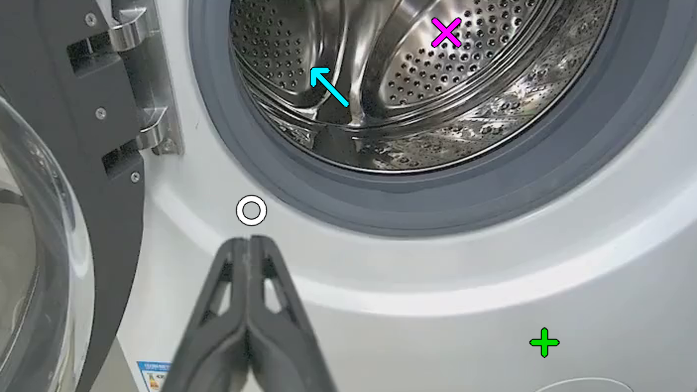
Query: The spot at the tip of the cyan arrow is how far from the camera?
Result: approximately 73.1 cm
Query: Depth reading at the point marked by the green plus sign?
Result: approximately 50.1 cm
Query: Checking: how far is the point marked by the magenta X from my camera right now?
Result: approximately 65.7 cm
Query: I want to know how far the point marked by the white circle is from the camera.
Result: approximately 42.6 cm
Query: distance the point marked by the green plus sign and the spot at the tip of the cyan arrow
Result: approximately 46.4 cm
